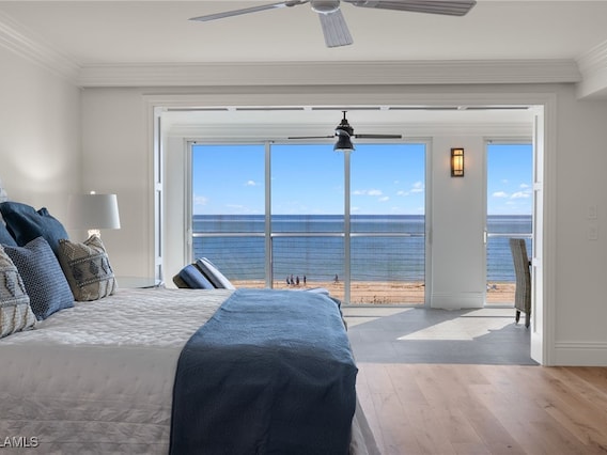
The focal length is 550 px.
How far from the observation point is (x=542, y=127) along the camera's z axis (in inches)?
175

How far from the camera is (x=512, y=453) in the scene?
273 centimetres

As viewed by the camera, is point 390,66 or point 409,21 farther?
point 390,66

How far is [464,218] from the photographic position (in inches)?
283

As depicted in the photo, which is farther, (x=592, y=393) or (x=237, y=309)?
(x=592, y=393)

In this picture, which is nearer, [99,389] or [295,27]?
[99,389]

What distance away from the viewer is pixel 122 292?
3.40 metres

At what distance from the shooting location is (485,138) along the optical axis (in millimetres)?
7162

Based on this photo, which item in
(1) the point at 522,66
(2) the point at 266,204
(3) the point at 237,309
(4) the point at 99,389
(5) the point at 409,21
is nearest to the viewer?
(4) the point at 99,389

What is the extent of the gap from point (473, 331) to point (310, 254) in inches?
99.6

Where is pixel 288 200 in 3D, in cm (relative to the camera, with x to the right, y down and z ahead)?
(-21, -37, 743)

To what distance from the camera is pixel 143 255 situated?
4.58 m

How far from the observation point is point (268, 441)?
1861 millimetres

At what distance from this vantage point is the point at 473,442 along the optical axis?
2.86 m

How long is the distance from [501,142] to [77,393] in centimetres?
646

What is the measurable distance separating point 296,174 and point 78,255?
14.9 feet

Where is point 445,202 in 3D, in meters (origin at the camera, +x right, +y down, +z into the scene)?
(1.86, -0.33, 7.20)

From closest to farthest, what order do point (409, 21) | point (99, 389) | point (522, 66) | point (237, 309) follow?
1. point (99, 389)
2. point (237, 309)
3. point (409, 21)
4. point (522, 66)

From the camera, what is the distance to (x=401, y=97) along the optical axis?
444 centimetres

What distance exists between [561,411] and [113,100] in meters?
4.01

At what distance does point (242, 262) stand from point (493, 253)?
11.0 ft

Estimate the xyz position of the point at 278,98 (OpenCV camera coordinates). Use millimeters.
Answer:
(-205, -1049, 4474)

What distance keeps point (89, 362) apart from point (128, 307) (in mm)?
861
